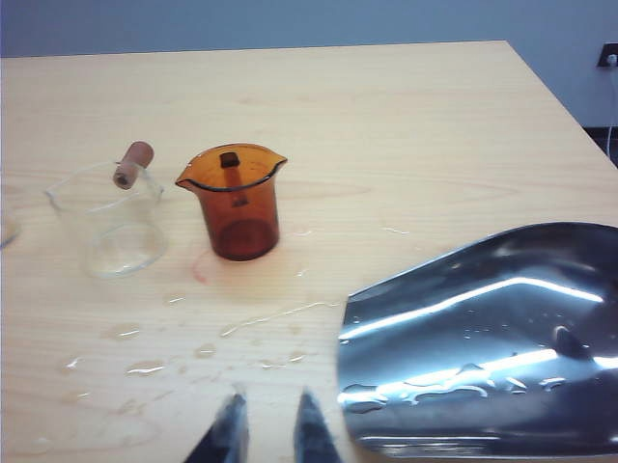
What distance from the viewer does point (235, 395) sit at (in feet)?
0.736

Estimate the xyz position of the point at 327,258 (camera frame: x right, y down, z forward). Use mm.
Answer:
(9, 20, 300)

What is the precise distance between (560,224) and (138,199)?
307 millimetres

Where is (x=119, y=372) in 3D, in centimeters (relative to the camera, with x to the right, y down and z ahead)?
(-10.5, 7.7, 23.8)

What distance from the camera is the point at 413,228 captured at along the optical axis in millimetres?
320

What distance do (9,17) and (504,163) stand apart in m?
2.004

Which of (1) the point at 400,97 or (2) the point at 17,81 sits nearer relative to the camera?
(1) the point at 400,97

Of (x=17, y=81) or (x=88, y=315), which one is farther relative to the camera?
(x=17, y=81)

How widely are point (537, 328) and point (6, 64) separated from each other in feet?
2.603

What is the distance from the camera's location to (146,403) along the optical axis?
22.3cm

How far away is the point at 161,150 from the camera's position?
16.90 inches

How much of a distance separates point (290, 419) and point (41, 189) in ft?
1.026

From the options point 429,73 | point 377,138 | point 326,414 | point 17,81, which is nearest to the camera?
point 326,414

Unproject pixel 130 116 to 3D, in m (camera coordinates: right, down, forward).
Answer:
(-0.206, -0.128, 0.495)

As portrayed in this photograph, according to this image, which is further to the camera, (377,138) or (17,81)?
(17,81)

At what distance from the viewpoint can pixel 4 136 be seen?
471mm

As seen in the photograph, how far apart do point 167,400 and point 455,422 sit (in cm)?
14.1

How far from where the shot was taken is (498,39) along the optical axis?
1.643 metres

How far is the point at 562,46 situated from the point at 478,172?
1644 mm

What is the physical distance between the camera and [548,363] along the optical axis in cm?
22.0

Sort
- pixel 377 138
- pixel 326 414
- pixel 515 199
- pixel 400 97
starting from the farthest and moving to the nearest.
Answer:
pixel 400 97
pixel 377 138
pixel 515 199
pixel 326 414

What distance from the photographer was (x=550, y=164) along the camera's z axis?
377 millimetres

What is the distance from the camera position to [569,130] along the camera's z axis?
0.421 metres
